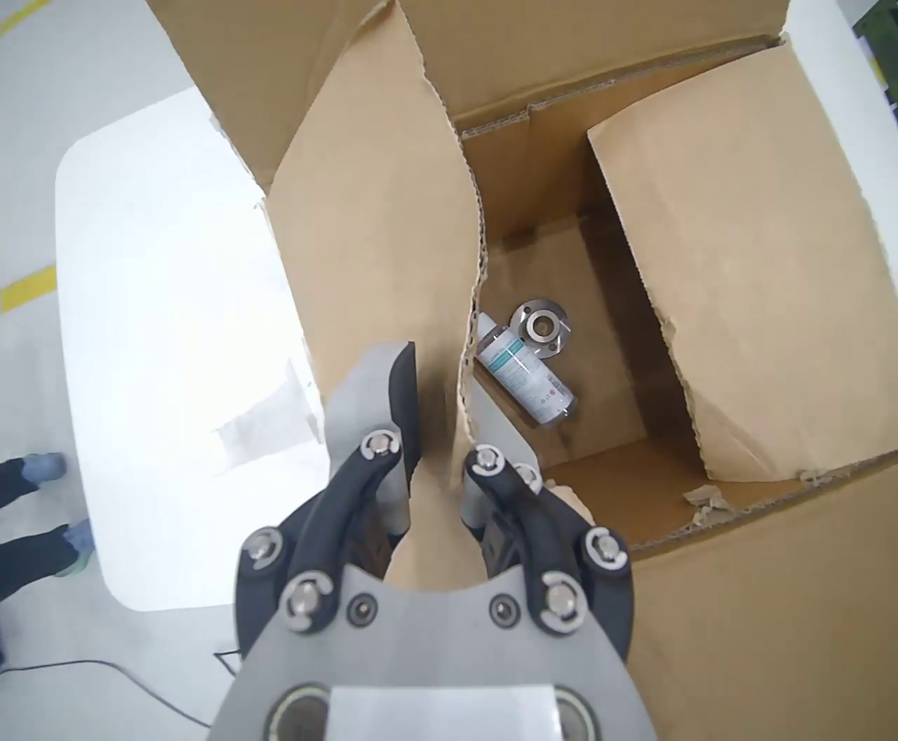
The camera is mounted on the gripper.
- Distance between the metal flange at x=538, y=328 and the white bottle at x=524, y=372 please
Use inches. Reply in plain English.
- The estimated distance from the white bottle at x=524, y=372 to the metal flange at x=538, y=328 is 1.7 inches.
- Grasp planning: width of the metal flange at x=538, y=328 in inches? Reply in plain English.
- The width across the metal flange at x=538, y=328 works out to 2.0 inches.
